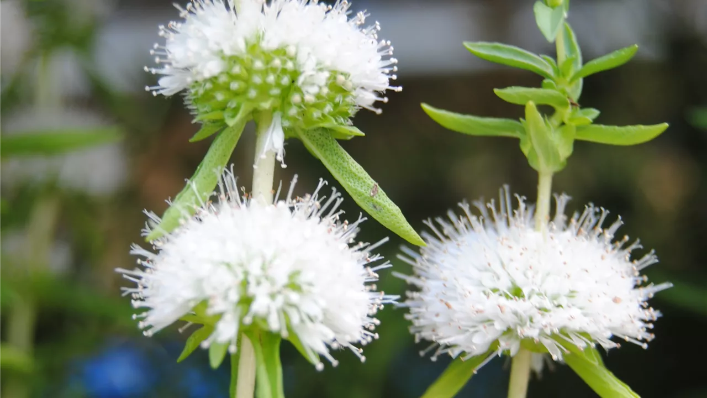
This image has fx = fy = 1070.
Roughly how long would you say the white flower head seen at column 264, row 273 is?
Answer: About 21 mm.
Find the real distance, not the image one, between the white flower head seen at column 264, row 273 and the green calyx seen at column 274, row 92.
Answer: It comes to 15 mm.
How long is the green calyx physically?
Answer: That's around 13 mm.
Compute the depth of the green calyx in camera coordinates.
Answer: It's 86 mm away.
